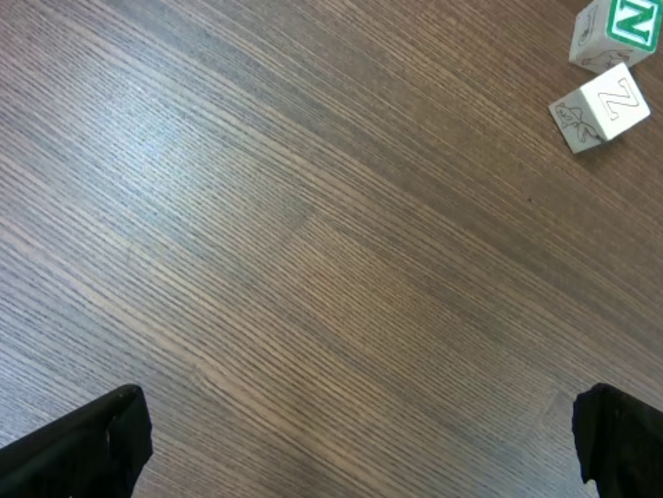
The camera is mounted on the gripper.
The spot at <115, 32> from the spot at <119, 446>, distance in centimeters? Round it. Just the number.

21

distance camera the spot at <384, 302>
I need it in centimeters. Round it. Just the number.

23

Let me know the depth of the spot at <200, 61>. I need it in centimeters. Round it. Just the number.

23

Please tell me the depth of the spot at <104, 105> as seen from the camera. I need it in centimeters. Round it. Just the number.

22

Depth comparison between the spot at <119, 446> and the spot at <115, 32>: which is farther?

spot at <115, 32>

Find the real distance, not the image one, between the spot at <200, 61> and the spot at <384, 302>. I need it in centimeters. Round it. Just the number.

15

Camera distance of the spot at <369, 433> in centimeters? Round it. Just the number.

22

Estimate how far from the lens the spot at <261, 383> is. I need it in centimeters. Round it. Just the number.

22

